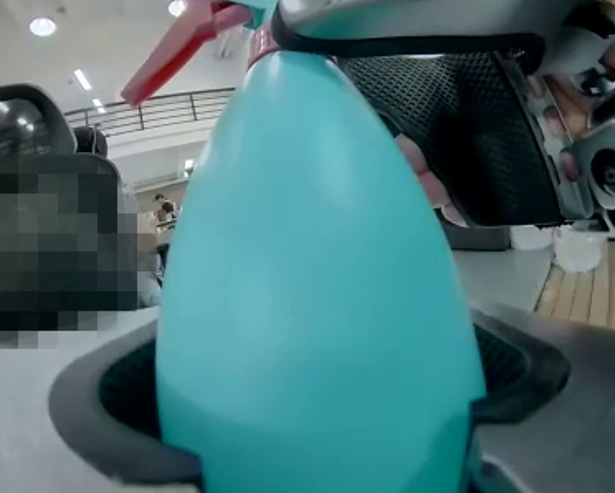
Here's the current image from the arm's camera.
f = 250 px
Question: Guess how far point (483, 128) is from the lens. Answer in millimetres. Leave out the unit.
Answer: 82

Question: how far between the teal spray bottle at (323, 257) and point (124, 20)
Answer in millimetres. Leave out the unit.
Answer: 7111

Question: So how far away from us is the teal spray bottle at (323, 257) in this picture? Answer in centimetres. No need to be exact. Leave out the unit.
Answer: 6

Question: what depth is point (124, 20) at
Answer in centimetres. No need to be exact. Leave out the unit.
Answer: 337

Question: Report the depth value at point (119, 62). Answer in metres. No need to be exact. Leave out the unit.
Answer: 3.79

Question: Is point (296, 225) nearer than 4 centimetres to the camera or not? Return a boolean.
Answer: false

